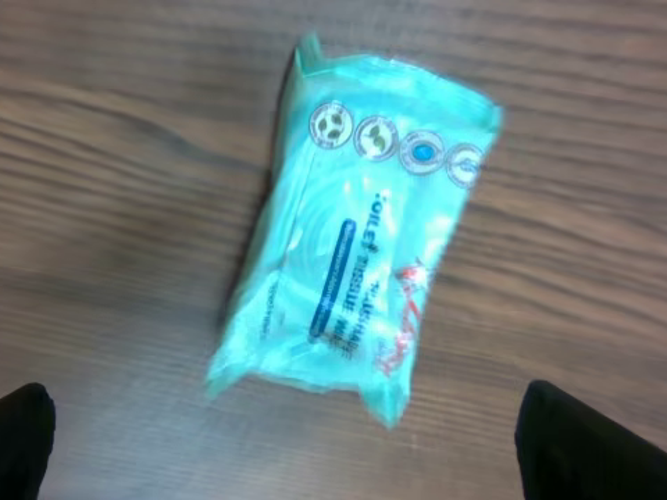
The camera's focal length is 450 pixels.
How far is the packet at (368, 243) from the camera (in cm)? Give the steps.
Actual size ≈ 6.1 cm
Opposite edges: (262, 214), (438, 262)
Size in pixels = √((438 - 262)² + (262 - 214)²) = 182 px
Distance = focal length × actual size / size in pixels = 450 × 6.1 / 182 = 15.1 cm
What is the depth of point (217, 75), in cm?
16.0
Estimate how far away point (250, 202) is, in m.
0.171
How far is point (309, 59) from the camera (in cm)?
15.7
